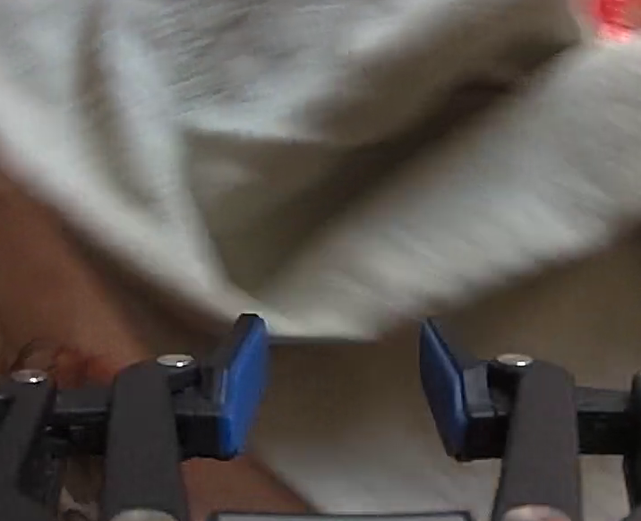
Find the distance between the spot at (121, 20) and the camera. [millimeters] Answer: 230
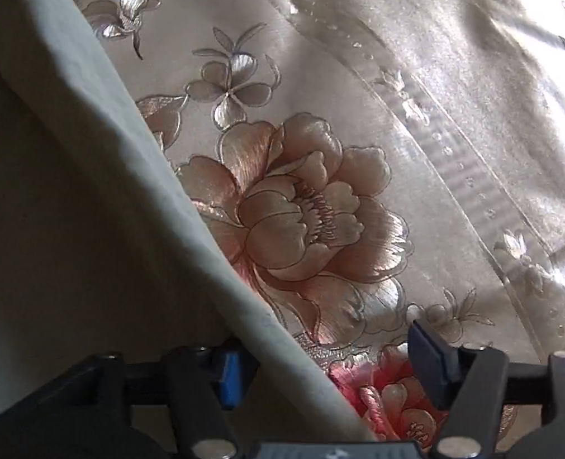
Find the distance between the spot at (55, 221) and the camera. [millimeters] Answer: 154
